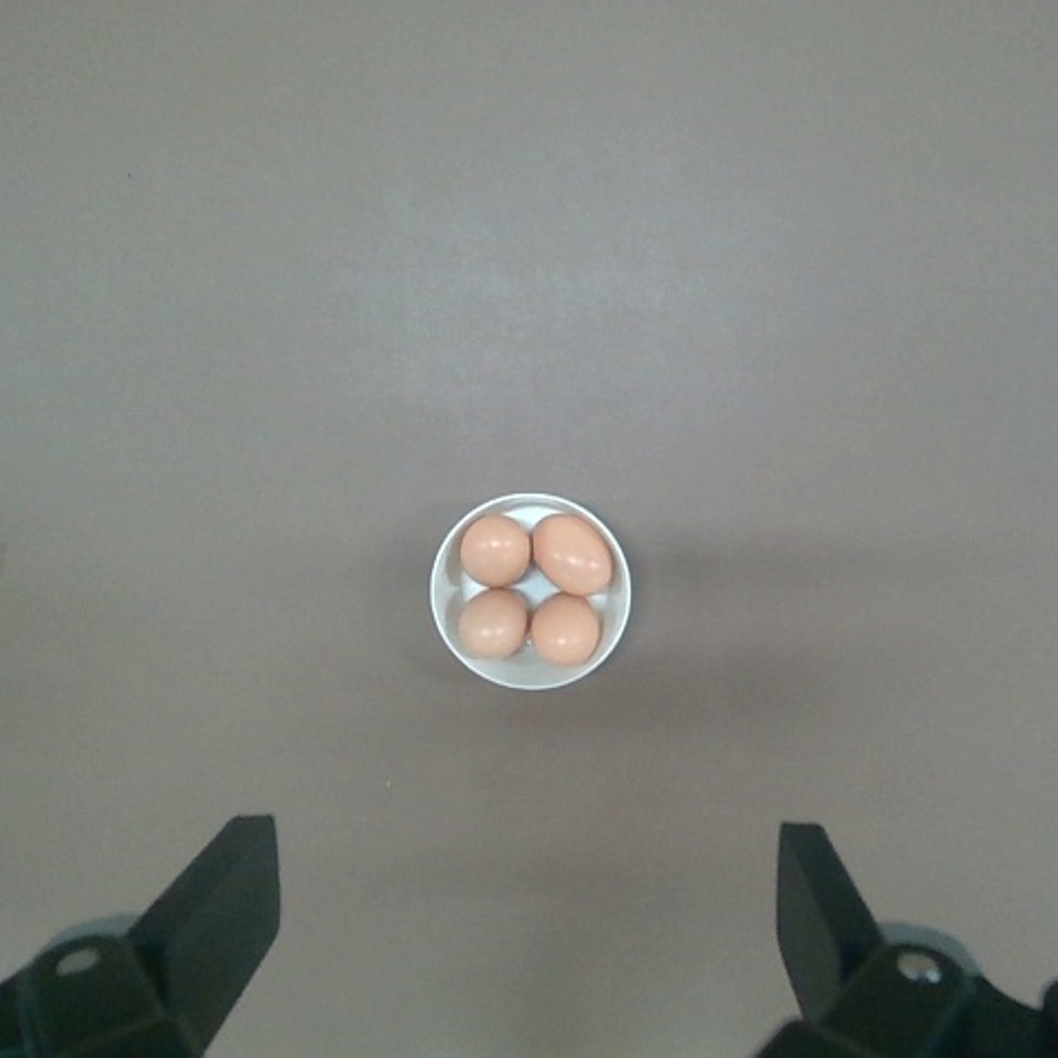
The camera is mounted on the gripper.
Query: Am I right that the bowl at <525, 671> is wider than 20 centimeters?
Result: Nope
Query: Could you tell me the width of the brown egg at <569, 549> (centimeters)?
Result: 4.0 centimeters
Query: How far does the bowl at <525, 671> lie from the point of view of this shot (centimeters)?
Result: 52.1 centimeters
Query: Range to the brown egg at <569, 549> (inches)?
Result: 20.0 inches
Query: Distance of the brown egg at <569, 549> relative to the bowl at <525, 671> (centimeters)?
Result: 8.0 centimeters
